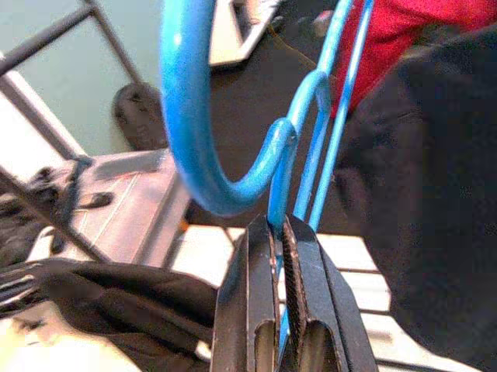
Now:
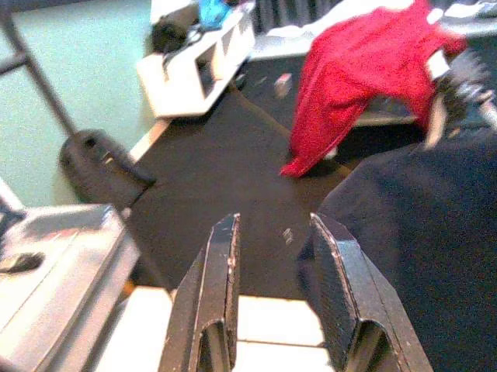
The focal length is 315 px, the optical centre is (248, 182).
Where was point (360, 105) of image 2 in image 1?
[409, 37]
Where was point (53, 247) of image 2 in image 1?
[119, 188]
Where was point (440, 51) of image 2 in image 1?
out of view
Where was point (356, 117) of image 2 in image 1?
[403, 51]
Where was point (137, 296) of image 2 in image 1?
[192, 232]
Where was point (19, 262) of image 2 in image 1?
[94, 200]
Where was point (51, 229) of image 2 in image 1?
[115, 173]
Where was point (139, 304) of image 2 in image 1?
[195, 239]
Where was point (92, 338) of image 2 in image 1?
[158, 263]
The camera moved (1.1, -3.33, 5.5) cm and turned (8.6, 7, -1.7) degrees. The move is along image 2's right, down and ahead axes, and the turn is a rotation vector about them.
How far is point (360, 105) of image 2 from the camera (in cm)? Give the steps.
In image 1: (409, 37)
Lens distortion: small
Without the rotation = (409, 37) rotated by (-8.6, -7, 1.7) degrees = (359, 100)
Disparity in y = 100 - 105 = -5 px, too small to triangulate
Depth by eye ~ 114.7 cm
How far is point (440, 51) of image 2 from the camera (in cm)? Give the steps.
In image 1: out of view, so can't triangulate
Depth by eye ~ 106.0 cm
